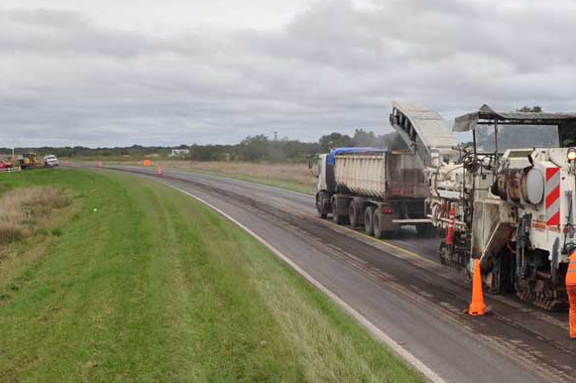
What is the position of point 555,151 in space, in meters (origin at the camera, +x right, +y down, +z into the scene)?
(4.14, -0.63, 11.23)

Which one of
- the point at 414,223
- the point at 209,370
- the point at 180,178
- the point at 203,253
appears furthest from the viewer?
the point at 180,178

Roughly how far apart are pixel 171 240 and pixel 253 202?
1542 cm

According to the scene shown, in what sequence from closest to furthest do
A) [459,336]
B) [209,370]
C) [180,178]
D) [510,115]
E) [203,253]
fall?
[209,370] → [459,336] → [510,115] → [203,253] → [180,178]

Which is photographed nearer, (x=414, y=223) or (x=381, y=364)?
(x=381, y=364)

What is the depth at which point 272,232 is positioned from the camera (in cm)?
2271

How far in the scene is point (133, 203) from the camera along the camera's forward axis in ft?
101

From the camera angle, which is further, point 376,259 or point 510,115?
point 376,259

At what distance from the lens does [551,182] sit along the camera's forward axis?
434 inches

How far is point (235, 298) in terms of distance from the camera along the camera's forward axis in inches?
467

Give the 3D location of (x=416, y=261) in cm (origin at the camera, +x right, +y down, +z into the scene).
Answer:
(300, 162, 1698)

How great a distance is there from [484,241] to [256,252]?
6.19 meters

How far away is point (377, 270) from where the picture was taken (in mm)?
15686

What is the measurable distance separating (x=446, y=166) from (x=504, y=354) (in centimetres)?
825

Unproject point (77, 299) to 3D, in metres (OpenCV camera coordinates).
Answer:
(-3.41, 1.79, 12.60)

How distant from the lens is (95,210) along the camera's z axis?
3000cm

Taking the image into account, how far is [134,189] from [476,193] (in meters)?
29.7

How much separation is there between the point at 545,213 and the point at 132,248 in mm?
10017

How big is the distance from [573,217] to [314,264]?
698 cm

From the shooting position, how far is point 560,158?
11.1m

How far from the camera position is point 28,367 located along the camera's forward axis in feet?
29.5

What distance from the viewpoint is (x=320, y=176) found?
2863 centimetres

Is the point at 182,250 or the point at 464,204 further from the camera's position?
the point at 182,250
